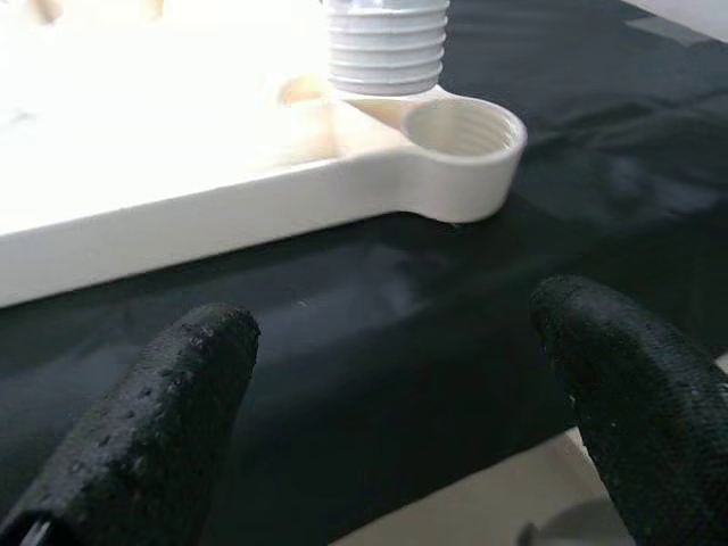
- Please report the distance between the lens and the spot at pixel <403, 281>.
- Around 21.2 centimeters.
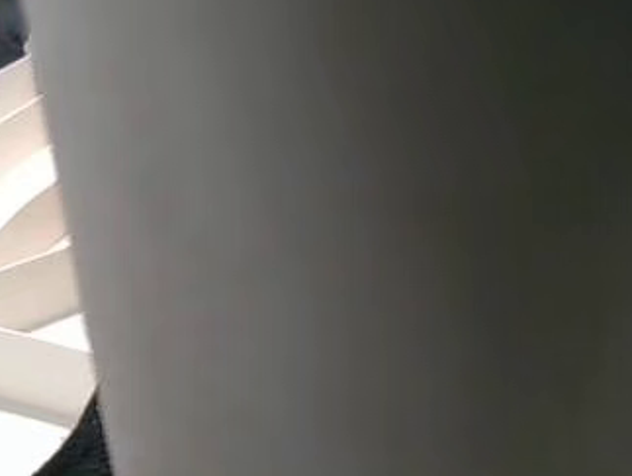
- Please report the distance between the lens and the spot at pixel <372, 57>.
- Around 4.4 centimeters.
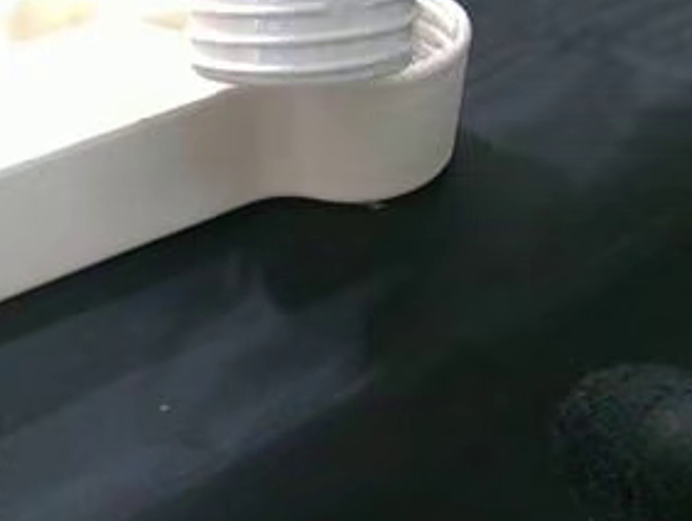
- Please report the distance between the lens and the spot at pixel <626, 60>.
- Around 30.9 centimeters.
